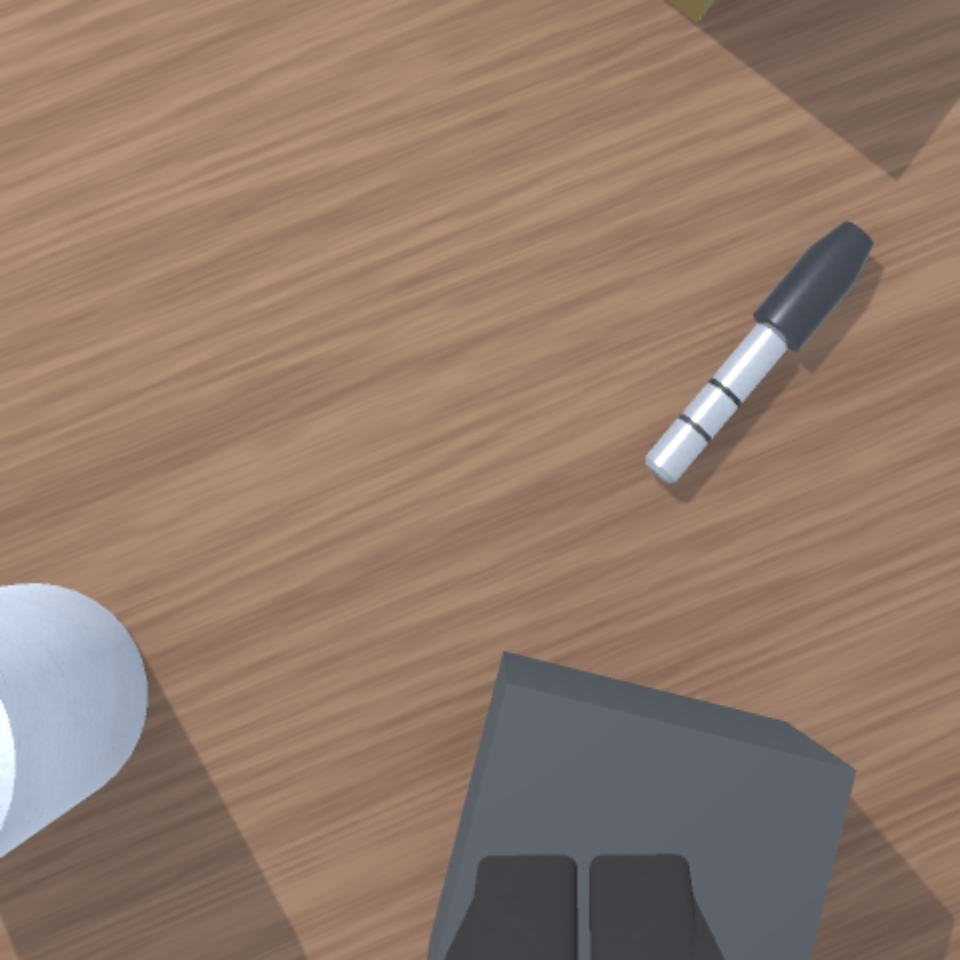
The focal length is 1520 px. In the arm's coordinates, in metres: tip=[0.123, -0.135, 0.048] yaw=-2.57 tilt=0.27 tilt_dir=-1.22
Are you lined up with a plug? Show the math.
Plug: at (766, 343)
Spot straight below the gripper: (550, 772)
Offset right in the image ≈ 0.036 m
Offset up in the image ≈ 0.060 m
Image right, in the arm's axes = (cos(yaw), sin(yaw)) = (cos(-2.57), sin(-2.57)) = (-0.841, -0.541)
Image up, in the arm's axes = (-sin(yaw), cos(yaw)) = (0.541, -0.841)
Move = offset right × image right + offset up × image up = 0.036 × (-0.841, -0.541) + 0.060 × (0.541, -0.841) = (0.002, -0.070) m
New position = tip + move = (0.123, -0.135) + (0.002, -0.070) = (0.125, -0.205) m
Distance to move = √(0.002² + (-0.070)²) = 0.070 m
Lined up (within 0.02 m)? 0.070 ≥ 0.02, so no
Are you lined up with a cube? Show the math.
Cube: at (654, 794)
Spot straight below the gripper: (550, 772)
Offset right in the image ≈ 0.013 m
Offset up in the image ≈ -0.004 m
Image right, in the arm's axes = (cos(yaw), sin(yaw)) = (cos(-2.57), sin(-2.57)) = (-0.841, -0.541)
Image up, in the arm's axes = (-sin(yaw), cos(yaw)) = (0.541, -0.841)
Move = offset right × image right + offset up × image up = 0.013 × (-0.841, -0.541) + (-0.004) × (0.541, -0.841) = (-0.013, -0.004) m
New position = tip + move = (0.123, -0.135) + (-0.013, -0.004) = (0.110, -0.139) m
Distance to move = √((-0.013)² + (-0.004)²) = 0.014 m
Lined up (within 0.02 m)? 0.014 < 0.02, so yes
